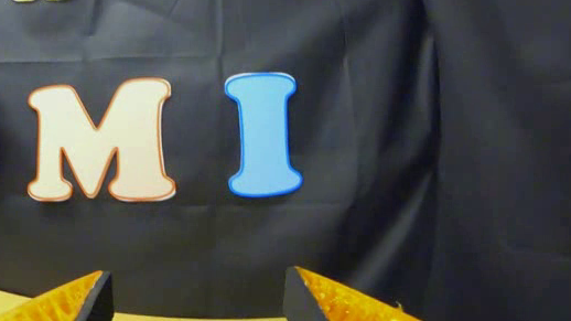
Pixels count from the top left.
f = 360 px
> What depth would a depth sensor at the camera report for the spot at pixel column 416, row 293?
87.6 centimeters
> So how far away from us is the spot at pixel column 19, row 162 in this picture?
68.1 centimeters
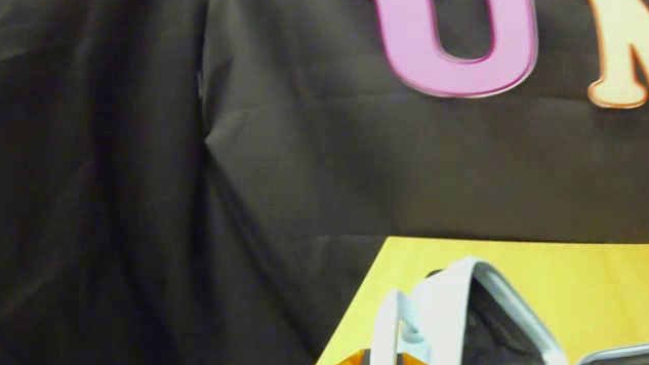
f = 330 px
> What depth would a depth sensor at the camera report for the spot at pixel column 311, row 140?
72.2 centimeters
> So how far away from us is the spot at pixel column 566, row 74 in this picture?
42.5 centimeters
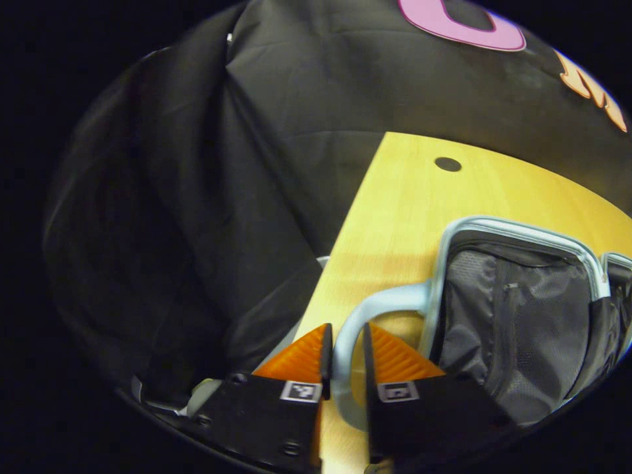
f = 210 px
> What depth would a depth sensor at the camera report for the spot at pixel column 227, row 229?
58.4 centimeters
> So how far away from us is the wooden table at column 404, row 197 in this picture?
25.6 centimeters
